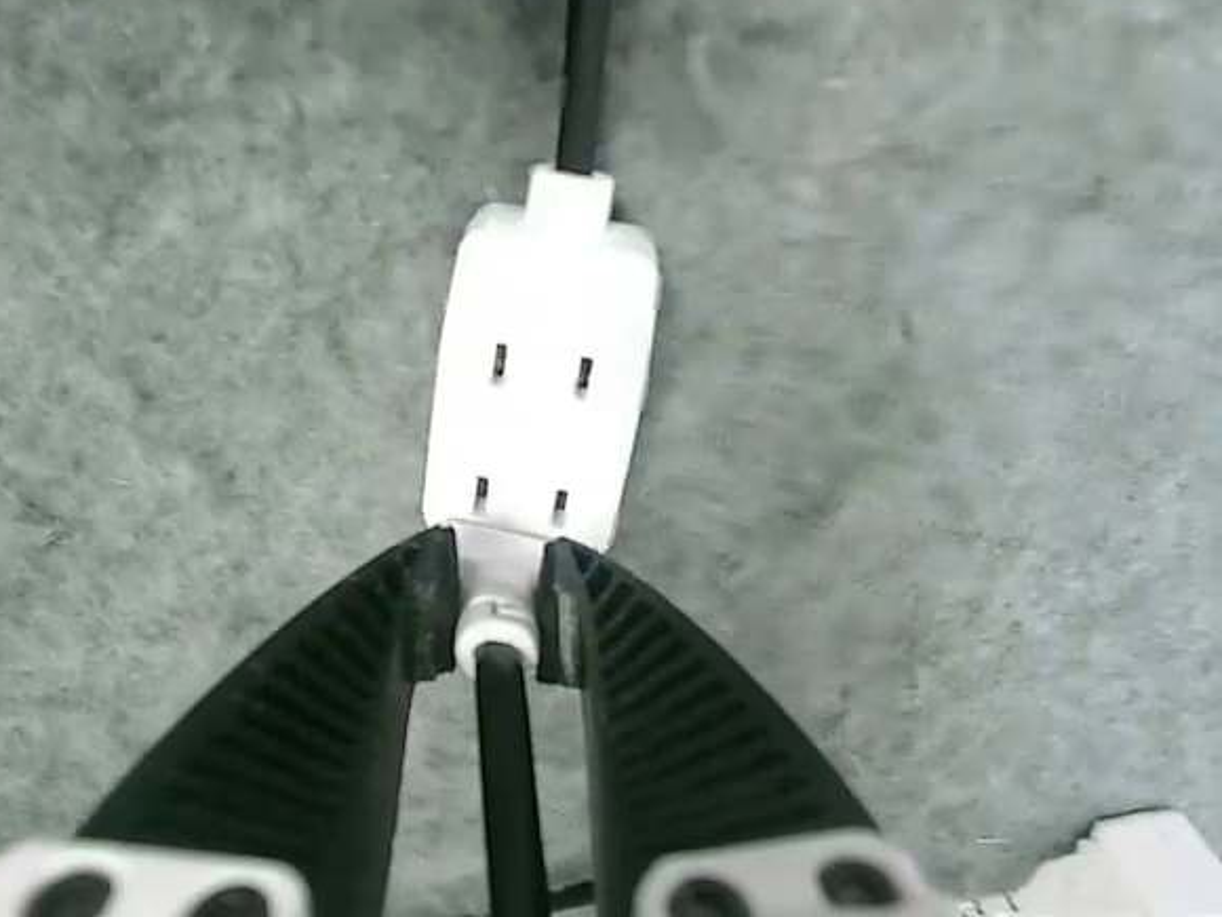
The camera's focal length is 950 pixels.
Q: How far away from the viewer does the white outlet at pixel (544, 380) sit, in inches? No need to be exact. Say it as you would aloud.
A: Five inches.
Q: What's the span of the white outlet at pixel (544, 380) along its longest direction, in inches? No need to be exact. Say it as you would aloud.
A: Two inches.
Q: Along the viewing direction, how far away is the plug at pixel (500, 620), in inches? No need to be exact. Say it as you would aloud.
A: Five inches.
